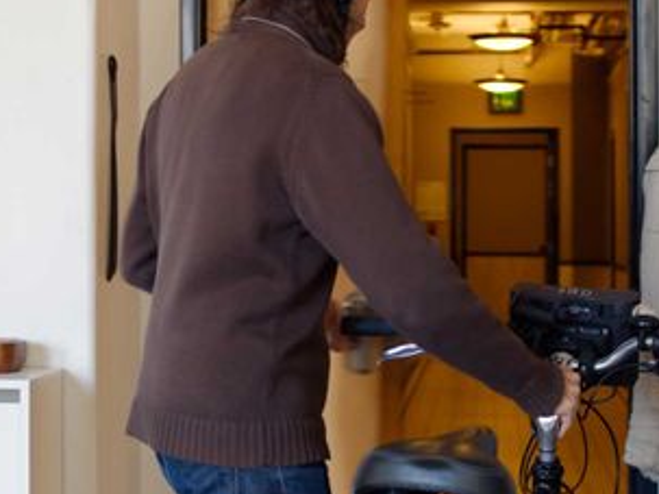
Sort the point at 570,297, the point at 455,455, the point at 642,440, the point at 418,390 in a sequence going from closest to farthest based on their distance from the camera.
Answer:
the point at 455,455, the point at 570,297, the point at 642,440, the point at 418,390

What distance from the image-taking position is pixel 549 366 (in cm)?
155

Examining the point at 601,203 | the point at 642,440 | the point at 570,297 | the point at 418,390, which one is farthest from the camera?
the point at 601,203

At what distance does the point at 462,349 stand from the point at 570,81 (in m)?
11.4

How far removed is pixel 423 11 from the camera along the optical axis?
9.00 m

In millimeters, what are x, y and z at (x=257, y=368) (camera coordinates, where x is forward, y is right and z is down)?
(1490, -89, 151)

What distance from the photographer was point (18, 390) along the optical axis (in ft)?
7.75

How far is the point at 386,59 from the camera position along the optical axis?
4355 mm

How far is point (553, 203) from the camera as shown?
13.1 m

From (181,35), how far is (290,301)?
1682 millimetres

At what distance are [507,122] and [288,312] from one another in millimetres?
11440

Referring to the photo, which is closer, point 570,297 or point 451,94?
point 570,297

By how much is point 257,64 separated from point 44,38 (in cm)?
122

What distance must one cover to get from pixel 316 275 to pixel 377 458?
0.24m

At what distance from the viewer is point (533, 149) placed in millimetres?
12935

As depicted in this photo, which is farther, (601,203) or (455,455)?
(601,203)

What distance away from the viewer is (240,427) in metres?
1.49

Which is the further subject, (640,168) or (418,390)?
(418,390)

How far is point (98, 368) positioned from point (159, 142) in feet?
3.64

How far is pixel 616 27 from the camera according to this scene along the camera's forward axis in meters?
9.33

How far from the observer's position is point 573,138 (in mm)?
12574

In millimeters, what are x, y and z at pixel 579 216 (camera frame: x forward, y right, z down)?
(12929, 2630, -323)

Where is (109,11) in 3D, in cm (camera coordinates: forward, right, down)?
(269, -50, -53)
